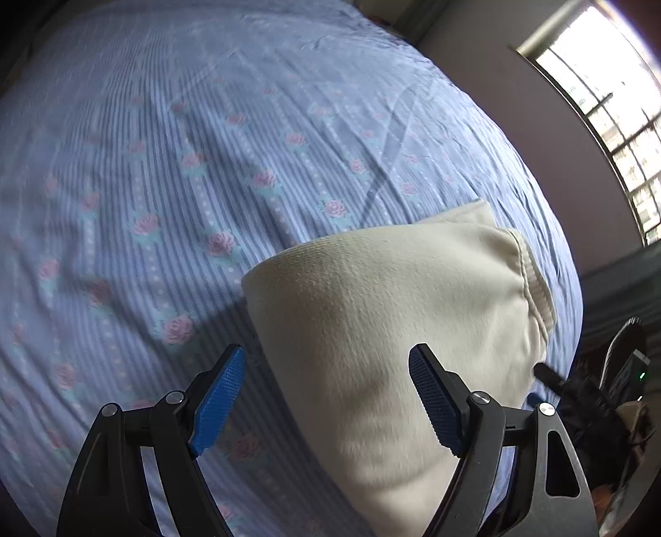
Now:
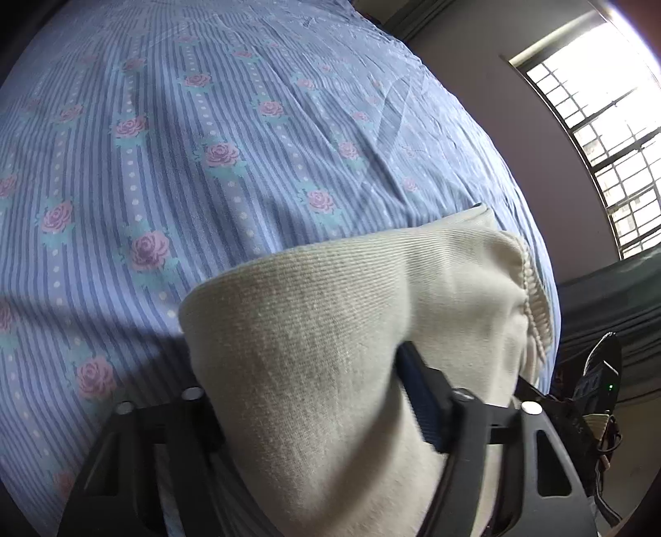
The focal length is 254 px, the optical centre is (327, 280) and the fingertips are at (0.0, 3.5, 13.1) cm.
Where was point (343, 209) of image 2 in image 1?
[352, 213]
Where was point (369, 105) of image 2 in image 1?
[375, 122]
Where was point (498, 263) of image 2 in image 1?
[494, 253]
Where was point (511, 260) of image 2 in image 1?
[507, 250]
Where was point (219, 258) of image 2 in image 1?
[268, 248]
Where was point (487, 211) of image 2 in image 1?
[483, 205]
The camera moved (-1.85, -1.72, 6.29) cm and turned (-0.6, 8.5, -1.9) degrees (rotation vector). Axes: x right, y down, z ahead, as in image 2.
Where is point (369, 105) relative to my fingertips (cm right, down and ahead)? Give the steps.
In image 1: (375, 122)
Lens distortion: too large to triangulate
Depth ≈ 23.7 cm
Right of the camera ≈ 4.8 cm
Down from the camera ≈ -20.1 cm
From the fingertips = (right, down, depth) − fingertips = (4.8, -20.1, 23.7) − (0.0, 3.5, 13.1) = (4.8, -23.6, 10.6) cm
If I closed now, would that point be between the fingertips? no
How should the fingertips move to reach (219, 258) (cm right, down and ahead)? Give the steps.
In image 1: (268, 248)
Lens distortion: small
Without the rotation = (268, 248) rotated by (0.6, -8.5, 1.9) degrees = (228, 241)
Parallax in y = 241 − 258 = -17 px
Pixels from centre = 241 − 280 = -39 px
Depth = (focal length × move down − pixels from centre × move ahead) ÷ parallax = (254 × (-1.72) − (-39) × 6.29) ÷ (-17) = (-436.88 − (-245.31)) ÷ (-17) = -191.57 ÷ (-17) = 11.3 cm
Right of the camera ≈ -5.1 cm
Down from the camera ≈ -1.1 cm
From the fingertips = (right, down, depth) − fingertips = (-5.1, -1.1, 11.3) − (0.0, 3.5, 13.1) = (-5.1, -4.6, -1.8) cm
If I closed now, would that point be between the fingertips? no
